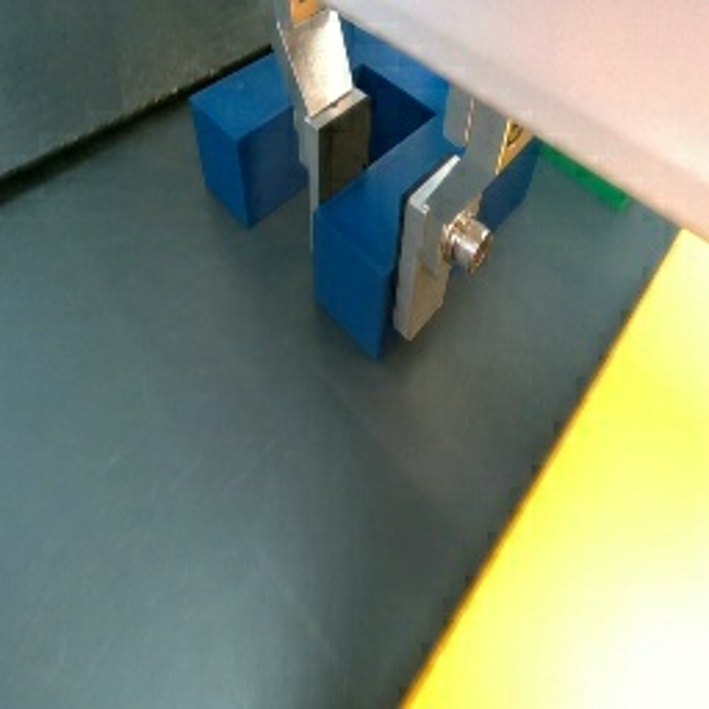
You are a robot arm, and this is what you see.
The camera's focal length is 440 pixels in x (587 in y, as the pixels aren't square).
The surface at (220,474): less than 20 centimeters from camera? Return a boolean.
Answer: True
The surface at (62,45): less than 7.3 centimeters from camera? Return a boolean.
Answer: False
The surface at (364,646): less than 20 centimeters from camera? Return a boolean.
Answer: True
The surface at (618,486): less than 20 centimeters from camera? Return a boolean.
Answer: True
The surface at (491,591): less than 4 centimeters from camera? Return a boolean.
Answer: False
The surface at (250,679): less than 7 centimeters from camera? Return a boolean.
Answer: False
